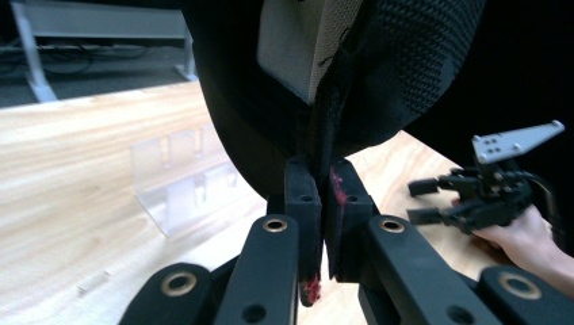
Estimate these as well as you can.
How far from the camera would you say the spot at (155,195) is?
31.7 centimetres
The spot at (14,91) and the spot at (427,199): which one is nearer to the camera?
the spot at (427,199)
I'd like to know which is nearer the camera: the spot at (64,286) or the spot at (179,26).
the spot at (64,286)
